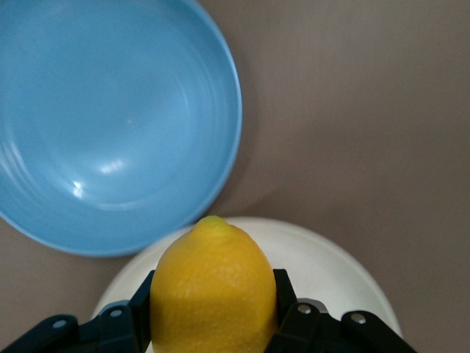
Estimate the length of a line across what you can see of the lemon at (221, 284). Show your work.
Real span ≈ 5.5 cm
Endpoints: (151, 284), (275, 284)
Span in pixels = 275 - 151 = 124 px
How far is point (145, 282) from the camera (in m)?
0.139
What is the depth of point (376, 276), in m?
0.221
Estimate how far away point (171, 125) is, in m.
0.212
